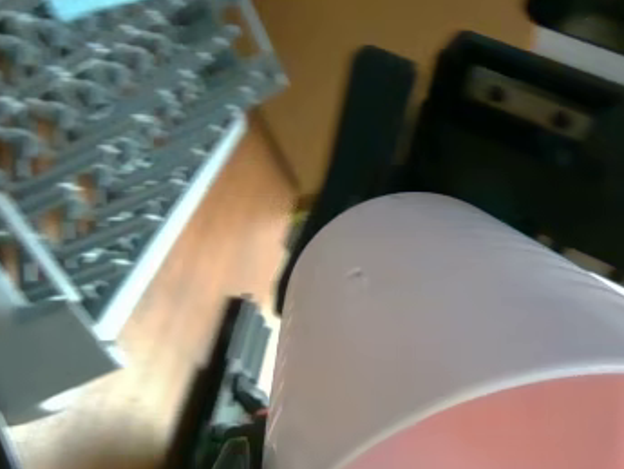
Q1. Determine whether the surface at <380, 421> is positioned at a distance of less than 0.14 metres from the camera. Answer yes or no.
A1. yes

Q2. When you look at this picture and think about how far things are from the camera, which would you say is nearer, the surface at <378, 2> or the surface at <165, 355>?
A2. the surface at <165, 355>

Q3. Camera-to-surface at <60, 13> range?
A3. 0.451 metres

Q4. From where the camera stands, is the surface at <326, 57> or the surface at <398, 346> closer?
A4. the surface at <398, 346>

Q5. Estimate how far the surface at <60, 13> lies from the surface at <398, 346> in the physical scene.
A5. 0.465 metres

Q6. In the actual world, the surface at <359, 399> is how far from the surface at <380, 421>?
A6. 0.006 metres

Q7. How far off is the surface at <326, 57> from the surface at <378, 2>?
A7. 0.096 metres

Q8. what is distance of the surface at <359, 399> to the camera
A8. 0.075 metres

